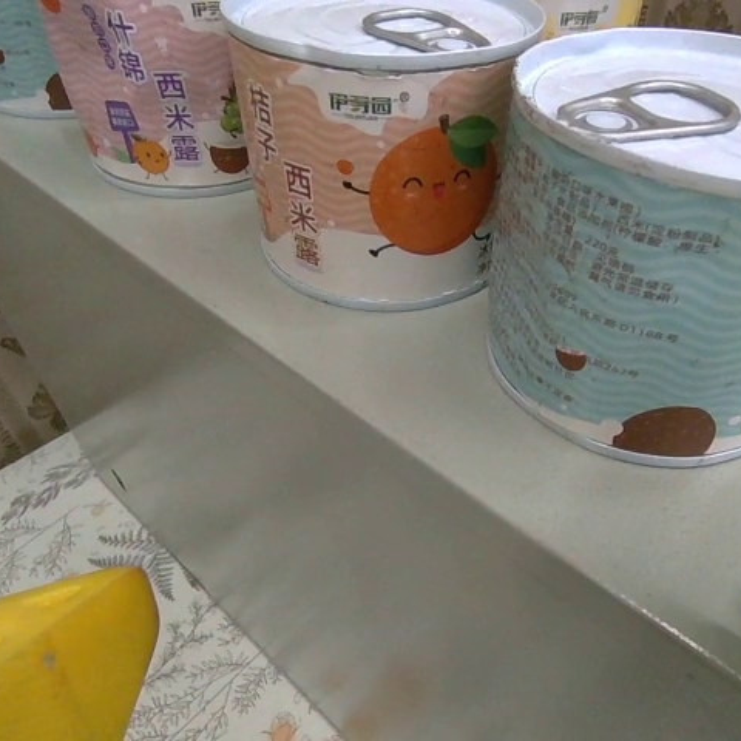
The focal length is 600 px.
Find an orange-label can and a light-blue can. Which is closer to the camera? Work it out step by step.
Orange-label can: pixel (385, 147), depth ~ 12.6 cm
Light-blue can: pixel (701, 247), depth ~ 9.1 cm
Compare the depths: 9.1 < 12.6
Answer: light-blue can
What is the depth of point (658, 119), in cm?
9.8
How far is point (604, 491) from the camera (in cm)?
11.9
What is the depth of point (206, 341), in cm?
16.7
